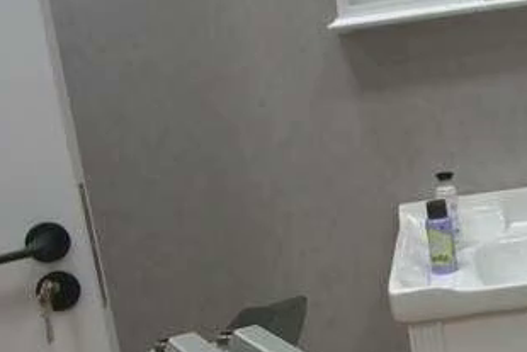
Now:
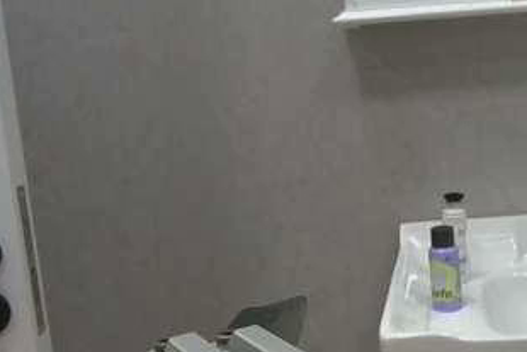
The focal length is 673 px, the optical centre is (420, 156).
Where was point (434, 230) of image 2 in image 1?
[429, 204]
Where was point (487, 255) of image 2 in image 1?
[477, 227]
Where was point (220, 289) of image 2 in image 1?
[240, 274]
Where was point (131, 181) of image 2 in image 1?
[154, 182]
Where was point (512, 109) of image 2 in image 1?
[492, 96]
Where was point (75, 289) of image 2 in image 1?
[109, 283]
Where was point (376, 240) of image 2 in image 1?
[377, 221]
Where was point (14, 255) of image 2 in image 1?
[80, 241]
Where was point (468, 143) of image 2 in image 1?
[454, 129]
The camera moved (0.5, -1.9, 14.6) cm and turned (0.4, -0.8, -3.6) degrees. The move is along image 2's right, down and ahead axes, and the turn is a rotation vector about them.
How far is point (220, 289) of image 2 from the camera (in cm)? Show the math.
Same point in image 1: (240, 274)
Lens distortion: small
Without the rotation = (240, 274) rotated by (-0.4, 0.8, 3.6) degrees = (243, 267)
Shift in x = 243 - 220 = 23 px
Pixels from centre = 243 - 420 = -177 px
Depth = (focal length * move right - pixels from centre * move ahead) / shift = (673 * 0.5 - (-177) * 14.6) / 23 = (336.5 - (-2584.2)) / 23 = 2920.7 / 23 = 127.0 cm
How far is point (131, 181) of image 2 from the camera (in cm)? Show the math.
Same point in image 1: (154, 182)
Lens distortion: small
Without the rotation = (154, 182) rotated by (-0.4, 0.8, 3.6) degrees = (164, 170)
Shift in x = 164 - 131 = 33 px
Pixels from centre = 164 - 420 = -256 px
Depth = (focal length * move right - pixels from centre * move ahead) / shift = (673 * 0.5 - (-256) * 14.6) / 33 = (336.5 - (-3737.6)) / 33 = 4074.1 / 33 = 123.5 cm
